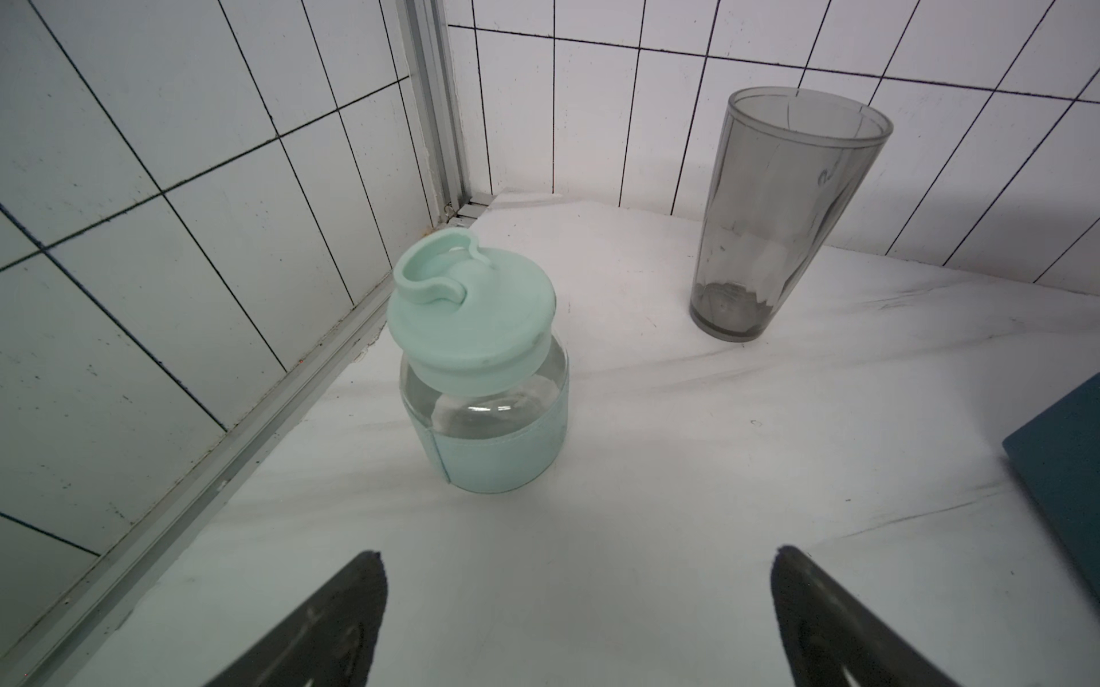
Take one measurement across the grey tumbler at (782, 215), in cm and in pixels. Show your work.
Physical size ≈ 7.2 cm
Edges: (712, 173), (823, 240)
Size in pixels = √((823 − 712)² + (240 − 173)²) = 130 px
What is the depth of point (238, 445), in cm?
23.6
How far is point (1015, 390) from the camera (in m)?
0.259
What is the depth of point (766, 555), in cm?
18.7
